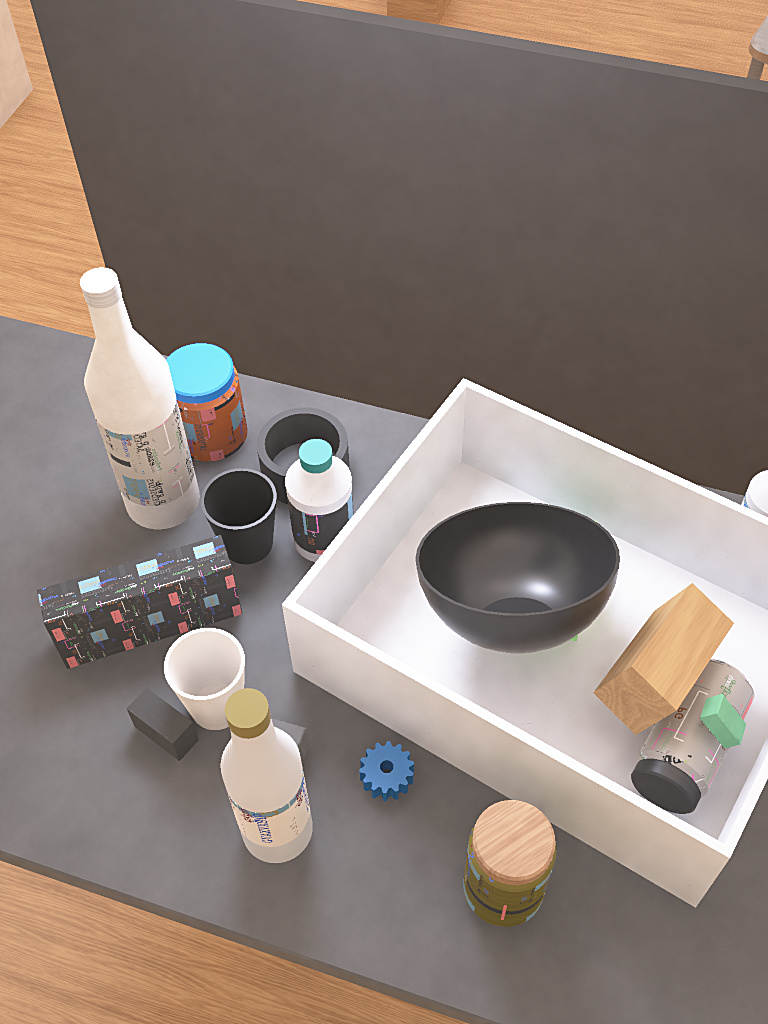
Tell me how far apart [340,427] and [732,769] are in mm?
495

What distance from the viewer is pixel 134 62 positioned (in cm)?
143.0

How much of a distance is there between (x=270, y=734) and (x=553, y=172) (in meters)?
0.839

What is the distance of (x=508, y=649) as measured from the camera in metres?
0.942

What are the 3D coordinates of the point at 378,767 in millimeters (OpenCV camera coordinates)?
(-5, 219, 978)

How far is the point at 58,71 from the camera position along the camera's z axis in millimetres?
1481

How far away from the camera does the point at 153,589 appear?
101.0 centimetres

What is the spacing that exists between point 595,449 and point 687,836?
367 mm

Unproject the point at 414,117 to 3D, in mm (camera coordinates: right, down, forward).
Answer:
(36, -471, 1361)

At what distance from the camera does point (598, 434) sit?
170.0cm

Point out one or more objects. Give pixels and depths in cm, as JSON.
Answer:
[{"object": "cup", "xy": [206, 673], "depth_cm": 103.0}]

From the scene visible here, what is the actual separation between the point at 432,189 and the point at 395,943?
3.013ft

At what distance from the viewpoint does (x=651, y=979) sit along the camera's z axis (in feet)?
2.929

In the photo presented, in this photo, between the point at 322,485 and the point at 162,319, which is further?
the point at 162,319

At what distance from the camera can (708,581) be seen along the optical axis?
1101 millimetres

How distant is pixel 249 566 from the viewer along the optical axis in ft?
3.683

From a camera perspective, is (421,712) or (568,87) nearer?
(421,712)

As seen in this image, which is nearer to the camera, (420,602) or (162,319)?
(420,602)
